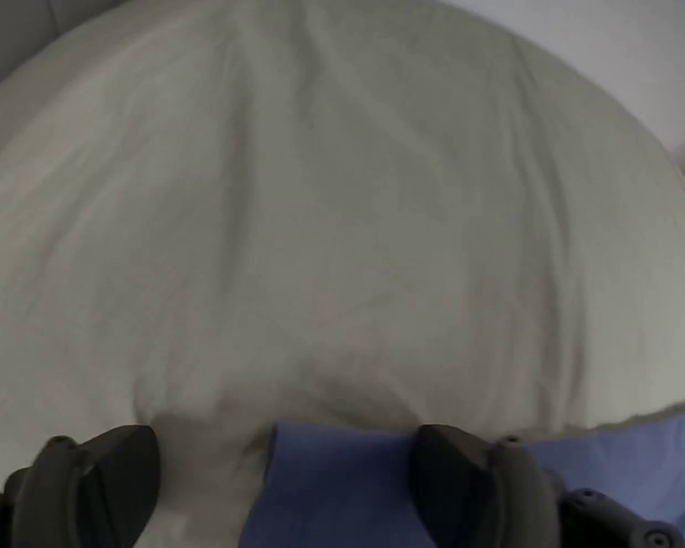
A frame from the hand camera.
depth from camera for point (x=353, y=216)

~13.0 centimetres

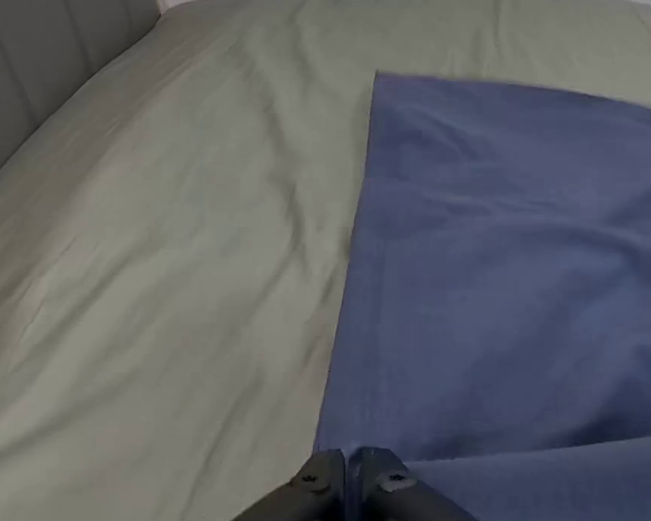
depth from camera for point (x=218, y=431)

~21.0 centimetres

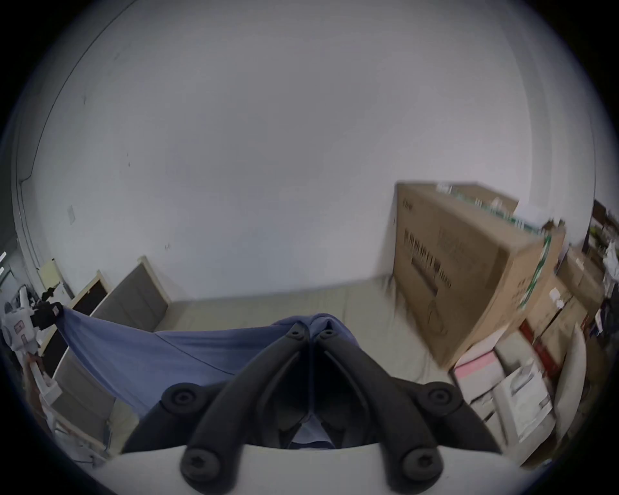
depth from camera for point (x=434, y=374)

~43.3 centimetres

